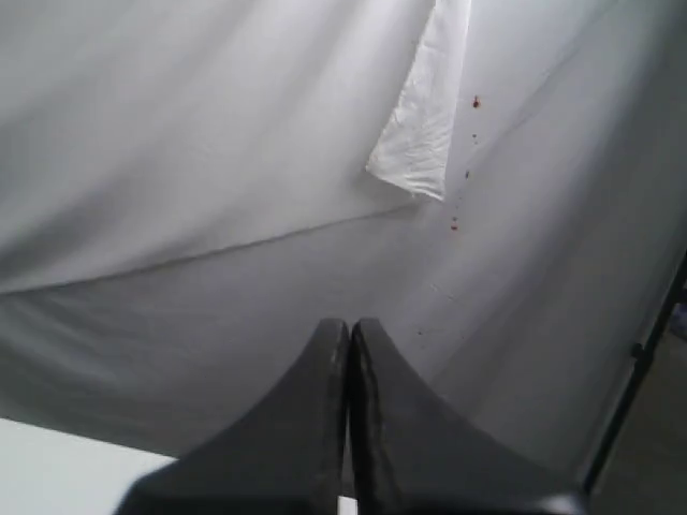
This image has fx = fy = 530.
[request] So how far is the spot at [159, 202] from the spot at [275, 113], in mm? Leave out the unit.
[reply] 297
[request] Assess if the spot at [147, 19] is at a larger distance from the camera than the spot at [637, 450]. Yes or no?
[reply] no
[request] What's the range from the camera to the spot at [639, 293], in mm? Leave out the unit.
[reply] 1074
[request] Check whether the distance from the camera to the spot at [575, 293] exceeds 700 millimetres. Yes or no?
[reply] yes
